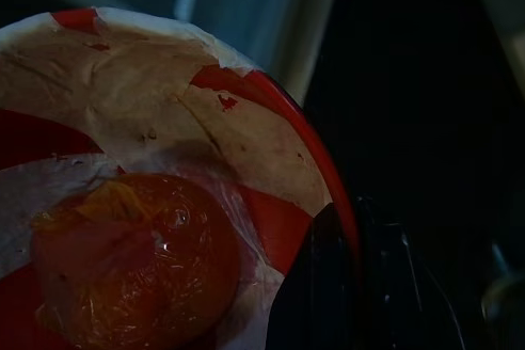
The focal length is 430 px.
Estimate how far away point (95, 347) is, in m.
0.122
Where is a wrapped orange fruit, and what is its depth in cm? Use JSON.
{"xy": [134, 260], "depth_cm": 11.9}
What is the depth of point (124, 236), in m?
0.122
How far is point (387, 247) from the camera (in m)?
0.079
